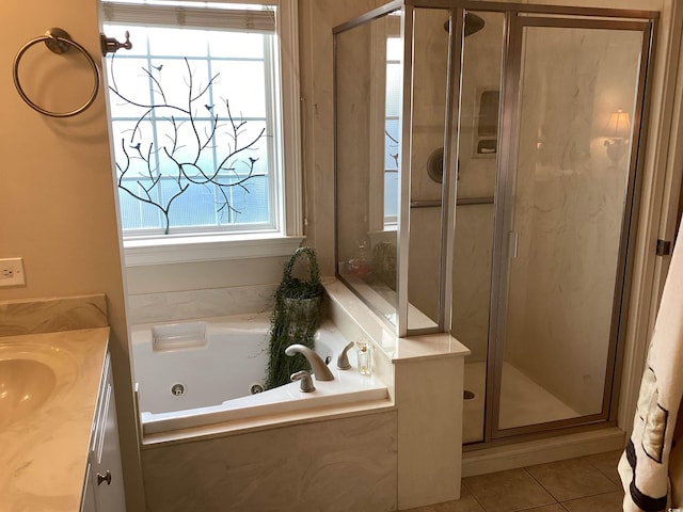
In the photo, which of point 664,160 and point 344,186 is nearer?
point 664,160

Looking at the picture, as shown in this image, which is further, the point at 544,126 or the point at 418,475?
the point at 544,126

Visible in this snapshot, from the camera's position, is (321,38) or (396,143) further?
(321,38)

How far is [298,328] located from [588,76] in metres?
1.73

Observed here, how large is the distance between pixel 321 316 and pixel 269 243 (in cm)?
45

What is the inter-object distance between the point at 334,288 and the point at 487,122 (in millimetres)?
1057

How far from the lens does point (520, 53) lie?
90.9 inches

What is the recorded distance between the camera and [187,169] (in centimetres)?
292

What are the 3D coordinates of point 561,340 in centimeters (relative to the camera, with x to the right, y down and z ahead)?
(110, 42, 297)

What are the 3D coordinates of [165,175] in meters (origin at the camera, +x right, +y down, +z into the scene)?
(-0.85, -0.39, 2.90)

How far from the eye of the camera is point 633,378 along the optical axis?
263cm

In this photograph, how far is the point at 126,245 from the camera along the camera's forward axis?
110 inches

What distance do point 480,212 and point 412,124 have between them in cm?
66

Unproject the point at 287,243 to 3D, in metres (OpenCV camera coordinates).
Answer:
(-0.27, -0.06, 3.02)

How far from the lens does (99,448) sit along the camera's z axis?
133 centimetres

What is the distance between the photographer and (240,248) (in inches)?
117

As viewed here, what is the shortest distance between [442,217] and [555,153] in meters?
0.88

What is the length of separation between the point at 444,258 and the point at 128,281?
5.03 feet

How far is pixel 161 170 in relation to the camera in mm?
2881

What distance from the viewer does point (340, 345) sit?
2672 millimetres

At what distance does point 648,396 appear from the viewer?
1053 millimetres
